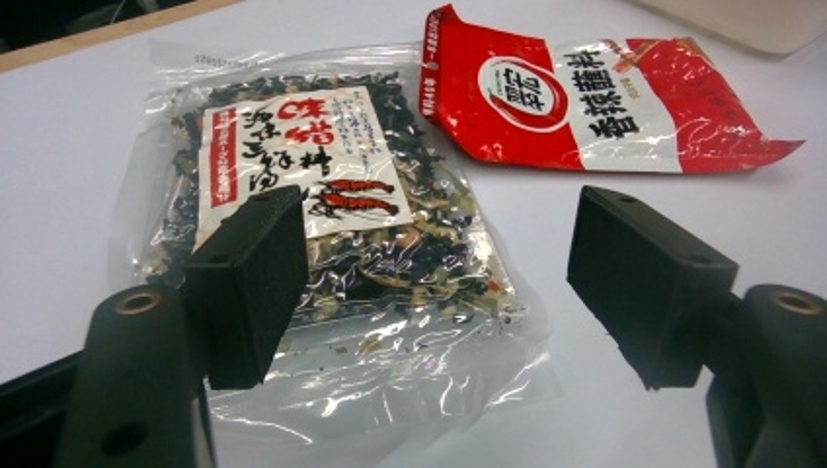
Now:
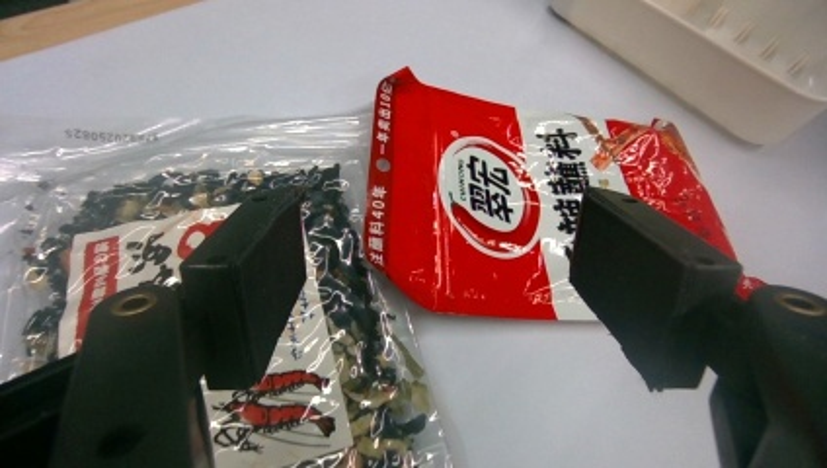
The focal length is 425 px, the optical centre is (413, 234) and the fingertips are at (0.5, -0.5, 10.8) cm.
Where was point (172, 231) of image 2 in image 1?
[273, 104]
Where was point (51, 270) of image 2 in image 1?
[189, 127]
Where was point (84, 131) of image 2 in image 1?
[208, 57]
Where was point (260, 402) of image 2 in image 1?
[341, 194]
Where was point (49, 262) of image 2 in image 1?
[188, 123]
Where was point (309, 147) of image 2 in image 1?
[373, 63]
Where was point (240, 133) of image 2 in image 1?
[319, 56]
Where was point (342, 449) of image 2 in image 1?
[404, 224]
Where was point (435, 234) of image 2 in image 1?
[476, 114]
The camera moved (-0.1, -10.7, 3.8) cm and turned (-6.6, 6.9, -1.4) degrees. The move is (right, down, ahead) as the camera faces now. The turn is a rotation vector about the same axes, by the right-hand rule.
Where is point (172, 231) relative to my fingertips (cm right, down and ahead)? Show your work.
In image 1: (273, 104)
Lens distortion: small
Without the rotation = (273, 104) rotated by (6.6, -6.9, 1.4) degrees = (210, 36)
Parallax in y = 36 - 231 = -195 px
Pixels from centre = 36 - 234 = -198 px
Depth = (focal length · move down - pixels from centre · move ahead) / parallax = (425 · (-10.7) - (-198) · 3.8) / (-195) = (-4547.5 - (-752.4)) / (-195) = -3795.1 / (-195) = 19.5 cm
Right of the camera = (x - centre x) · depth / focal length = (172 - 413) · 19.5 / 425 = -11.1 cm
Down from the camera = (y - centre y) · depth / focal length = (231 - 234) · 19.5 / 425 = -0.1 cm
Offset = (right, down, depth) - fingertips = (-11.1, -0.1, 19.5) - (0.5, -0.5, 10.8) = (-11.6, 0.4, 8.7) cm
Between the fingers? no
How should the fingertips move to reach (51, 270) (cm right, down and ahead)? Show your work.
In image 1: (189, 127)
Lens distortion: small
Without the rotation = (189, 127) rotated by (6.6, -6.9, 1.4) degrees = (112, 56)
Parallax in y = 56 - 270 = -214 px
Pixels from centre = 56 - 234 = -178 px
Depth = (focal length · move down - pixels from centre · move ahead) / parallax = (425 · (-10.7) - (-178) · 3.8) / (-214) = (-4547.5 - (-676.4)) / (-214) = -3871.1 / (-214) = 18.1 cm
Right of the camera ≈ -15.6 cm
Down from the camera ≈ 1.5 cm
Offset = (right, down, depth) - fingertips = (-15.6, 1.5, 18.1) - (0.5, -0.5, 10.8) = (-16.1, 2.0, 7.3) cm
Between the fingers? no
